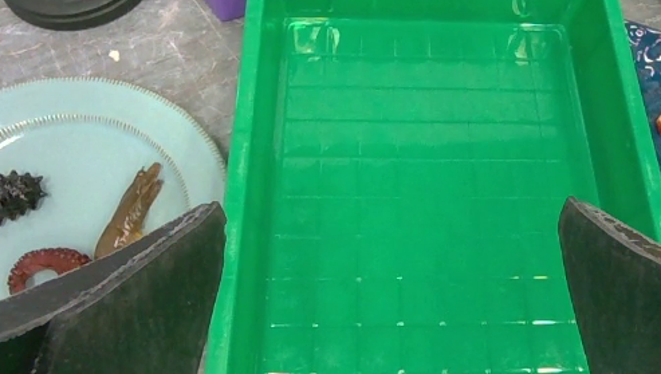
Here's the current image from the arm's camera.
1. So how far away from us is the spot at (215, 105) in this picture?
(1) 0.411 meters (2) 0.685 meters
1
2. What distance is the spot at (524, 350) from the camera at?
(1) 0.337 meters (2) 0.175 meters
1
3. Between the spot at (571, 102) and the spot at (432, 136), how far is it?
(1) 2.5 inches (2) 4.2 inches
2
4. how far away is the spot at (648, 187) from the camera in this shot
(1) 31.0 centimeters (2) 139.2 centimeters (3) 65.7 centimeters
1
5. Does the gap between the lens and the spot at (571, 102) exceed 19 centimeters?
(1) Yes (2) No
1
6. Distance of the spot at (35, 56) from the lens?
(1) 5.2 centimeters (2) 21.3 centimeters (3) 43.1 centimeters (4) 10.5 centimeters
3
